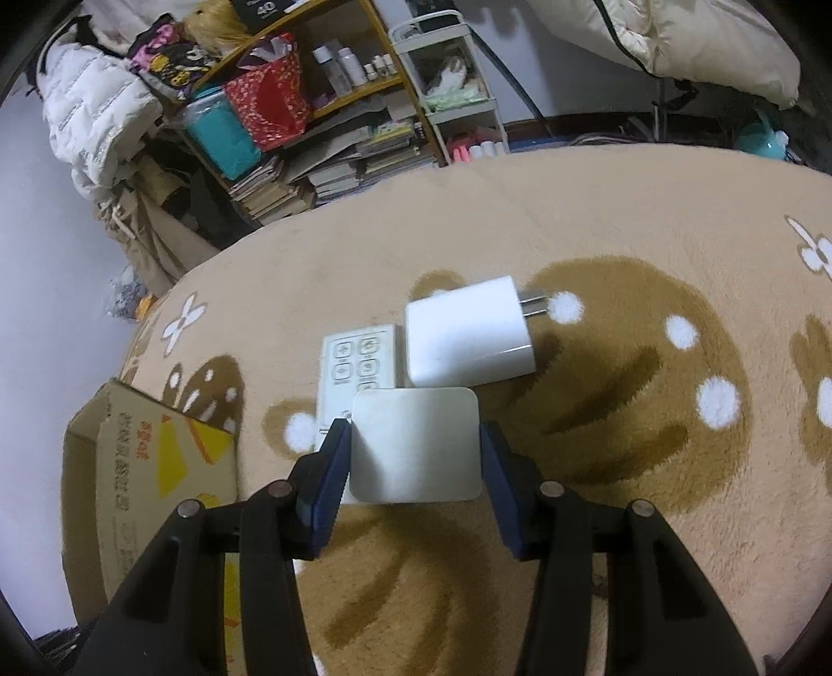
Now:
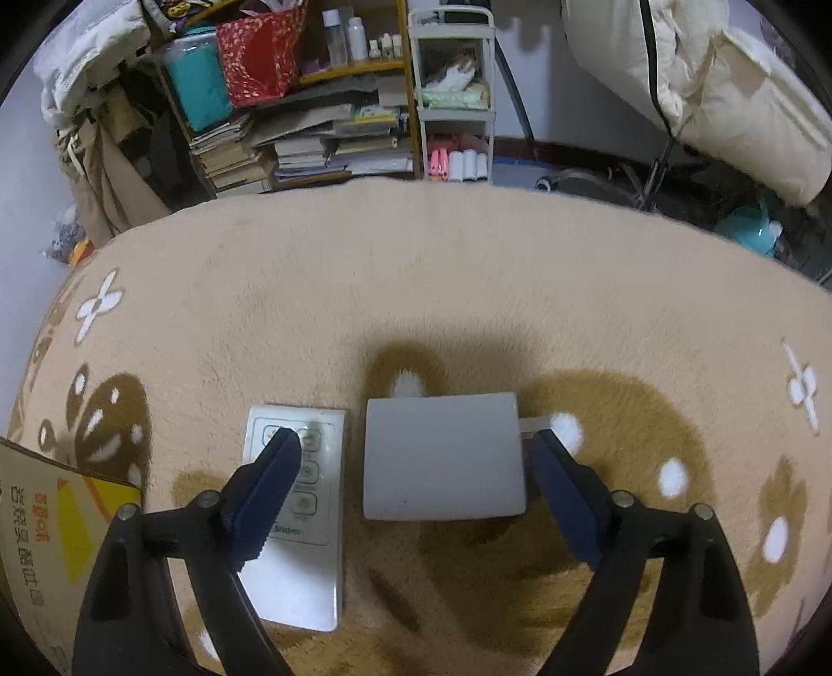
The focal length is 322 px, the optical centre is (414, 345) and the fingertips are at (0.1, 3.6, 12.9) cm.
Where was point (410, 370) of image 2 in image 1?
[440, 288]
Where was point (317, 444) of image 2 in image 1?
[376, 346]
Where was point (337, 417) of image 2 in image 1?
[389, 327]
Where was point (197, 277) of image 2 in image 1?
[264, 275]
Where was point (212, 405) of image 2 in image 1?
[294, 351]
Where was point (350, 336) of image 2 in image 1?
[393, 278]
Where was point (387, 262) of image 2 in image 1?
[413, 225]
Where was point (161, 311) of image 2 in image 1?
[241, 305]
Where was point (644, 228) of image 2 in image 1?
[627, 151]
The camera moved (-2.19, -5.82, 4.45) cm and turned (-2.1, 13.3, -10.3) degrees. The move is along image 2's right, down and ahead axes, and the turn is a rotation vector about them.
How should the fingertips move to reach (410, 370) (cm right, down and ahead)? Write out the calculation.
Same point in image 1: (440, 288)
Lens distortion: small
Without the rotation = (440, 288) rotated by (2.1, -13.3, 10.3) degrees = (376, 274)
Shift in y = 274 - 370 = -96 px
Pixels from centre = 274 - 345 = -71 px
Depth = (focal length * move down - pixels from centre * move ahead) / shift = (322 * (-5.82) - (-71) * 4.45) / (-96) = (-1874.04 - (-315.95)) / (-96) = -1558.09 / (-96) = 16.2 cm
Right of the camera = (x - centre x) * depth / focal length = (410 - 414) * 16.2 / 322 = -0.2 cm
Down from the camera = (y - centre y) * depth / focal length = (370 - 345) * 16.2 / 322 = 1.3 cm
Offset = (right, down, depth) - fingertips = (-0.2, 1.3, 16.2) - (0.1, 3.6, 12.9) = (-0.3, -2.3, 3.3) cm
Would closing now pinch that exact spot? no
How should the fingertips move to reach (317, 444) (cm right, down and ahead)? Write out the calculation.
Same point in image 1: (376, 346)
Lens distortion: small
Without the rotation = (376, 346) rotated by (2.1, -13.3, 10.3) degrees = (299, 320)
Shift in y = 320 - 444 = -124 px
Pixels from centre = 320 - 345 = -25 px
Depth = (focal length * move down - pixels from centre * move ahead) / shift = (322 * (-5.82) - (-25) * 4.45) / (-124) = (-1874.04 - (-111.25)) / (-124) = -1762.79 / (-124) = 14.2 cm
Right of the camera: about -4.5 cm
Down from the camera: about 4.6 cm
Offset = (right, down, depth) - fingertips = (-4.5, 4.6, 14.2) - (0.1, 3.6, 12.9) = (-4.6, 1.0, 1.3) cm
Would closing now pinch that exact spot? maybe
